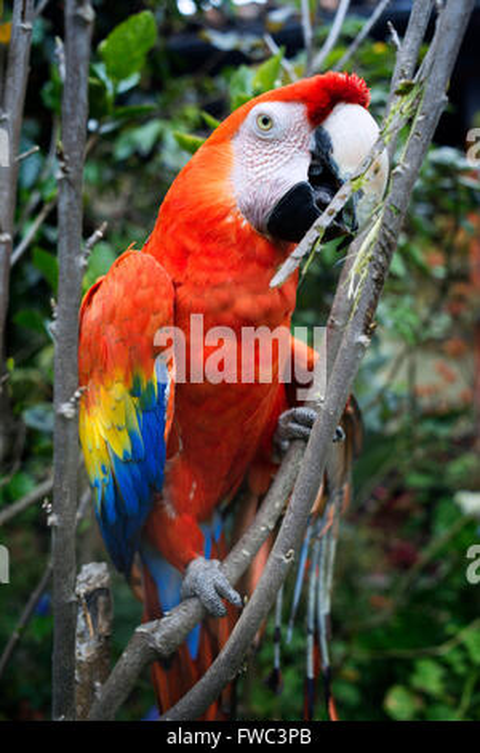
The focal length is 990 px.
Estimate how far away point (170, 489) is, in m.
0.76
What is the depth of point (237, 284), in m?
0.72
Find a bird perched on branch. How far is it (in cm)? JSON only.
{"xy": [200, 353], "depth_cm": 72.6}
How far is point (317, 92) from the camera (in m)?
0.67
